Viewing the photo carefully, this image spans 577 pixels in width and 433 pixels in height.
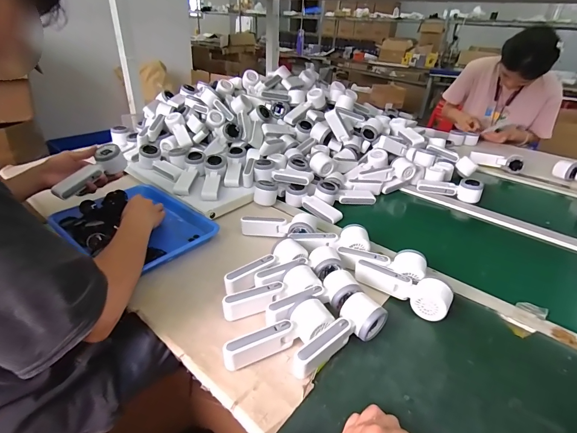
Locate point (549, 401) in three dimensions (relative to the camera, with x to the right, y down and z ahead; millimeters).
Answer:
(351, 249, 452)

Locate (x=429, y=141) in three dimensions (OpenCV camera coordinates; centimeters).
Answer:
(47.5, -25.5, 111.9)

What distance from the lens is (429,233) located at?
3.256 ft

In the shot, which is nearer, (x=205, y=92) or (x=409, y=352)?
(x=409, y=352)

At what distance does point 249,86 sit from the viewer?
1.21 m

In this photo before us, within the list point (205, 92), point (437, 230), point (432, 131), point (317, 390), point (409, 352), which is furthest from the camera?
point (432, 131)

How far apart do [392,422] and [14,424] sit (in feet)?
1.92

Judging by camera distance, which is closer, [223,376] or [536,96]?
[223,376]

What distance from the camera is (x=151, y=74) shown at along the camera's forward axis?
8.313 feet

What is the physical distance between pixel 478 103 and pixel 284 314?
1.55 m

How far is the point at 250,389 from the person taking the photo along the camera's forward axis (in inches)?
17.56

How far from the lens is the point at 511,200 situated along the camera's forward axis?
1.17m

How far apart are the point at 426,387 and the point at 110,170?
0.76 m

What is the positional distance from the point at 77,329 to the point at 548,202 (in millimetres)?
1348

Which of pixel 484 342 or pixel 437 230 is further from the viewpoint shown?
pixel 437 230

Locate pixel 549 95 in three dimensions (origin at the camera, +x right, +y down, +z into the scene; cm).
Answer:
(110.3, -51.1, 139.9)

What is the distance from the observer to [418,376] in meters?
0.48

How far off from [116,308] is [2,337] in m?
0.12

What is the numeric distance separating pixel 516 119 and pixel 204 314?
1.61 meters

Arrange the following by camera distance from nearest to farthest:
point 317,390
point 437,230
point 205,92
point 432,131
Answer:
point 317,390 < point 437,230 < point 205,92 < point 432,131

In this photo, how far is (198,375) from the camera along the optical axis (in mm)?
470

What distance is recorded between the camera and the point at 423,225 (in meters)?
1.00

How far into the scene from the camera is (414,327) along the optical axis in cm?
54.9
